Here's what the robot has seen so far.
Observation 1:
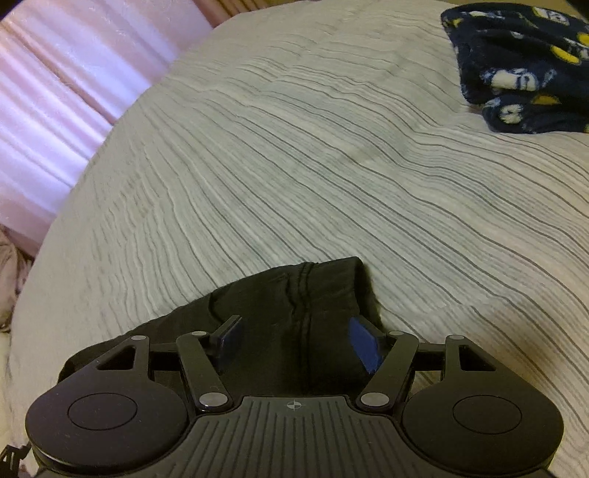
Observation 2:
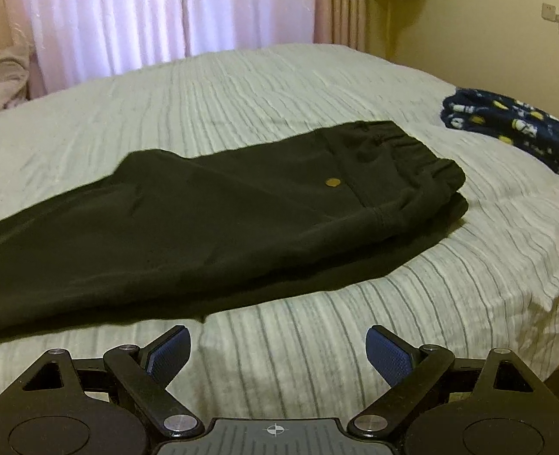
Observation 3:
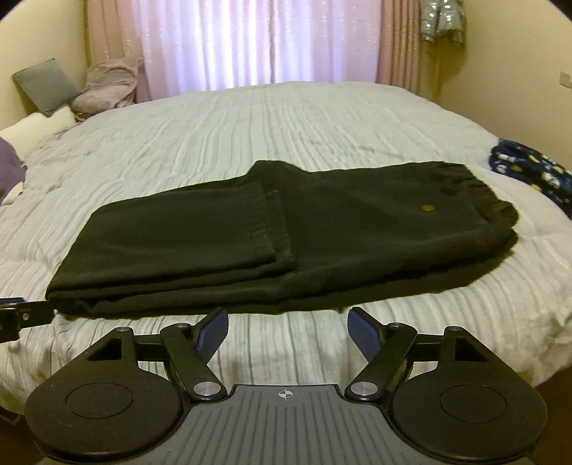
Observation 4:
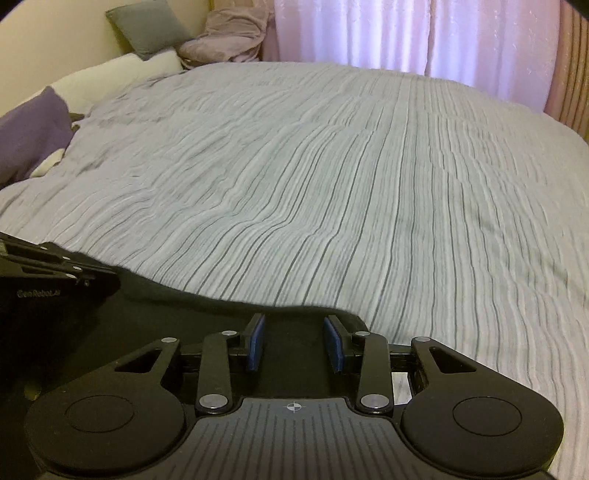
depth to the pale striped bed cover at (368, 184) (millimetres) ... 293
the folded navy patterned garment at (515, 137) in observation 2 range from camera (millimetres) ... 461
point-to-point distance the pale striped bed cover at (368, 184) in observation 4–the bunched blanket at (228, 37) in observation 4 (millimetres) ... 1604
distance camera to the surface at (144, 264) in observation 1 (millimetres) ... 317
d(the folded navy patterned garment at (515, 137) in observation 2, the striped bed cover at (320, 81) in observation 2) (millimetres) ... 519
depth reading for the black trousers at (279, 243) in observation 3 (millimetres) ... 253
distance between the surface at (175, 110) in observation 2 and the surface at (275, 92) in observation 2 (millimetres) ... 237
